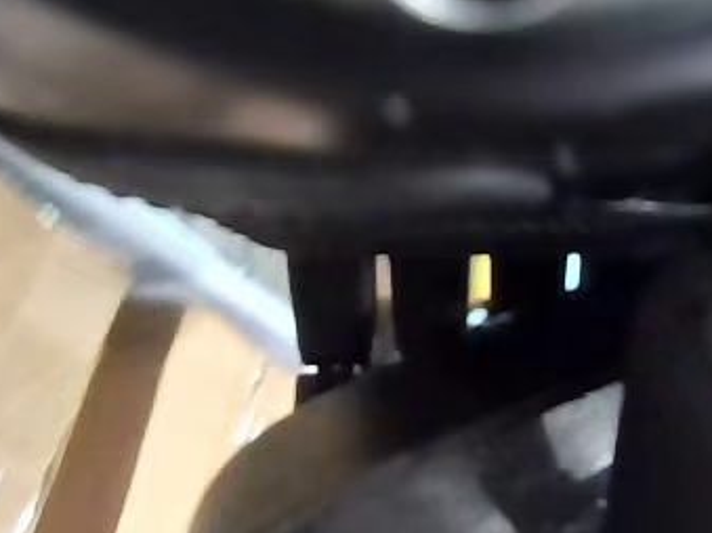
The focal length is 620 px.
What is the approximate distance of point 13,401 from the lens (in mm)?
263

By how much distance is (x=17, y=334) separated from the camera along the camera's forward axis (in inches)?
10.39

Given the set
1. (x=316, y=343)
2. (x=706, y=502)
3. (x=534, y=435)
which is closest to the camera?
(x=706, y=502)

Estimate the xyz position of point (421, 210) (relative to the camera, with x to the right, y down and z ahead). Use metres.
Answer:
(0.006, -0.005, 0.062)

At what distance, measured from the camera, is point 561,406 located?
73mm

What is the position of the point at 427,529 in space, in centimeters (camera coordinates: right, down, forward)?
(1.0, 3.8, 8.7)

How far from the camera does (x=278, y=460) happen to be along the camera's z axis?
8.4 cm

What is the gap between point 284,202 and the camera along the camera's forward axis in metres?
0.063

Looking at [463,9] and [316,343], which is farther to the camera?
[316,343]

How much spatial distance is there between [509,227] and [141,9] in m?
0.034

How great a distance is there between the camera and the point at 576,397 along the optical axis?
0.072 meters

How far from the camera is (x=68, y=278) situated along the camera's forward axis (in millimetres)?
280

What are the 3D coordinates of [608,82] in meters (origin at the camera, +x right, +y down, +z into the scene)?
(0.019, -0.014, 0.048)

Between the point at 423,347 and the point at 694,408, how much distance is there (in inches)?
1.78

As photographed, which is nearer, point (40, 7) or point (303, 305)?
point (40, 7)

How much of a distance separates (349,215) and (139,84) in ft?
0.065

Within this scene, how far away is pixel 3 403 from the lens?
0.260 m

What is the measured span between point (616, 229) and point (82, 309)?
0.871ft

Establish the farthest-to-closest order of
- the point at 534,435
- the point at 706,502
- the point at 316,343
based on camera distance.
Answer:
the point at 316,343 > the point at 534,435 > the point at 706,502

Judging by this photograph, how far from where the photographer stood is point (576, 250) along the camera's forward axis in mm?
66

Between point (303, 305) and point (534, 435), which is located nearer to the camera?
point (534, 435)

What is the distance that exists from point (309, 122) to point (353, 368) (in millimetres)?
58
